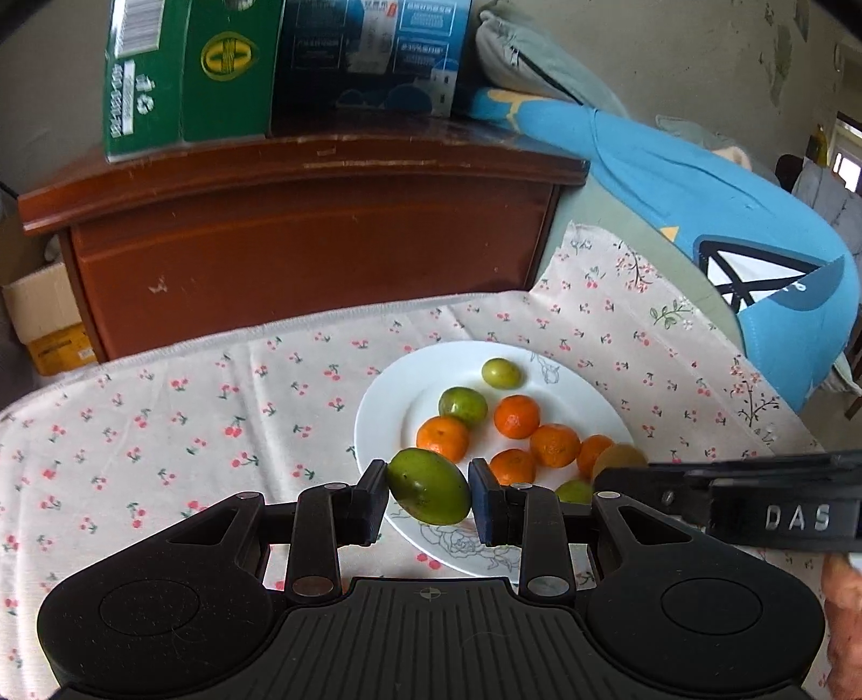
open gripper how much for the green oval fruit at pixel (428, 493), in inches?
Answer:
Roughly 1.0in.
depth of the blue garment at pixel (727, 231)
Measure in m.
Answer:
That's 0.252m.
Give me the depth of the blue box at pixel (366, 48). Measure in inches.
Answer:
Its depth is about 14.8in.
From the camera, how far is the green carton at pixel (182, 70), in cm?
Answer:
Roughly 15.1cm from the viewpoint.
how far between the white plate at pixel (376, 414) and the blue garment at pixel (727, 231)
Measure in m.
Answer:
Roughly 0.317m in a straight line.
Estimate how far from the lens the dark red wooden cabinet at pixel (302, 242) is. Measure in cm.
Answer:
The depth is 28.7cm.
